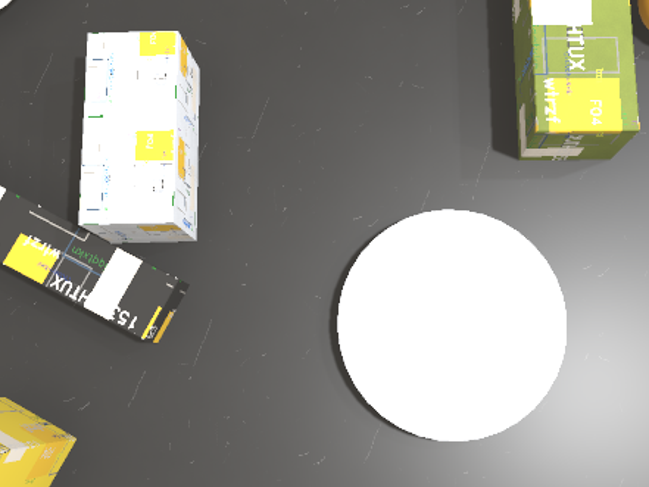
**Question:** closest to cam between pixel (218, 74) and pixel (599, 130)? Answer in a sentence.
**Answer:** Pretty sure it's pixel (599, 130).

**Question:** What's the camera's distance to the plate at (452, 325)? Tell me briefly.
**Answer:** Somewhere near 648 millimetres.

**Question:** Has pixel (196, 184) got more than 460 millimetres of space between it and the camera? Yes or no?
**Answer:** yes

**Question:** Checking: how far is pixel (434, 384) from my camera right now? Tell me briefly.
**Answer:** Estimated at 643 millimetres.

**Question:** What's the depth of pixel (122, 297) in this frame? Tell me briefly.
**Answer:** Roughly 631 millimetres from the viewpoint.

**Question:** distance camera pixel (77, 346)
Answer in a sentence.
**Answer:** It's roughly 665 millimetres from the lens.

**Question:** Please report the distance between the lens and pixel (171, 228). Tell me briefly.
**Answer:** 619 millimetres or so.

**Question:** Please estimate how far the plate at (452, 325) lies from pixel (171, 228). Tell me briefly.
**Answer:** Estimated: 205 millimetres.

